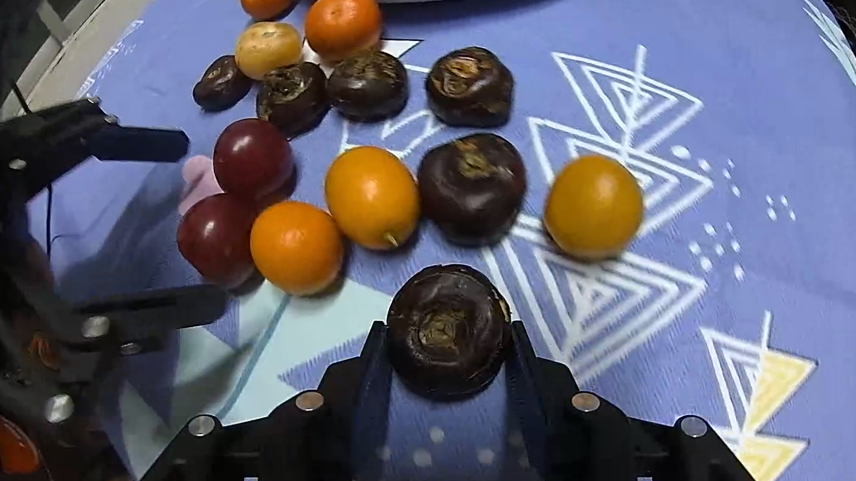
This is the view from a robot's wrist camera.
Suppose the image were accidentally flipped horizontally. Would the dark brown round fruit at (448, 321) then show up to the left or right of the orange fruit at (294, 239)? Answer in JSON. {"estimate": "left"}
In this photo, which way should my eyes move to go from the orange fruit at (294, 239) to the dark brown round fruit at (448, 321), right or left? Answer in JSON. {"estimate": "right"}
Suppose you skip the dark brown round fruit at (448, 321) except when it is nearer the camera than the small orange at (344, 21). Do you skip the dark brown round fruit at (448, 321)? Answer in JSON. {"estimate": "no"}
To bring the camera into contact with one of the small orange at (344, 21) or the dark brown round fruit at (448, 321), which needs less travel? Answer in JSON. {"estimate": "the dark brown round fruit"}
